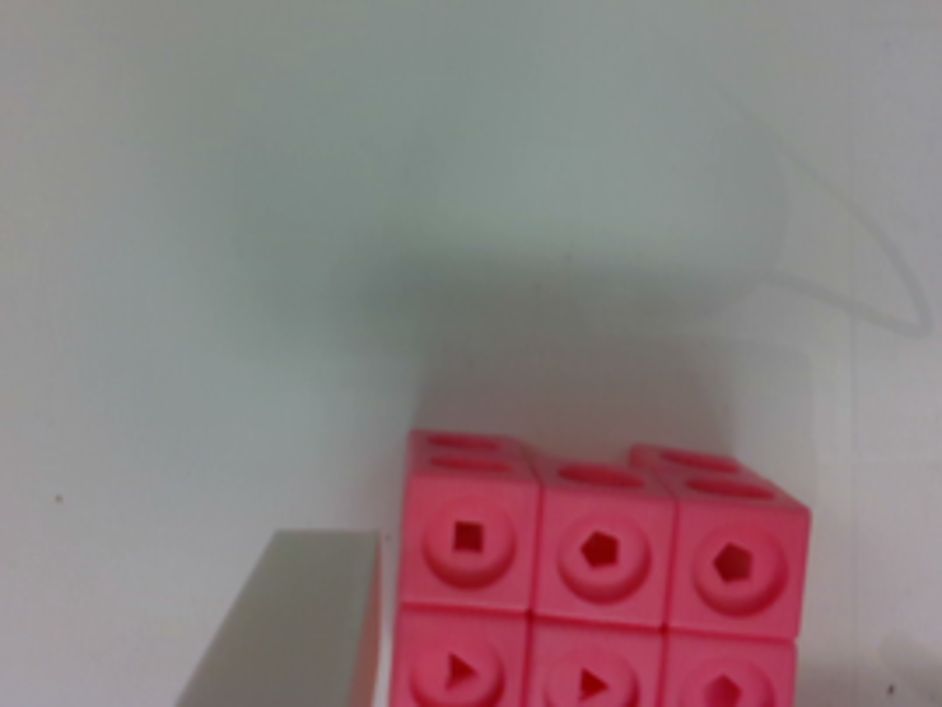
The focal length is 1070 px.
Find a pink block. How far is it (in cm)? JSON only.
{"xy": [607, 516], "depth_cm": 18.1}
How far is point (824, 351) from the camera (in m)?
0.217
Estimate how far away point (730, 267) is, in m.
0.215
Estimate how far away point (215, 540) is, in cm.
21.7
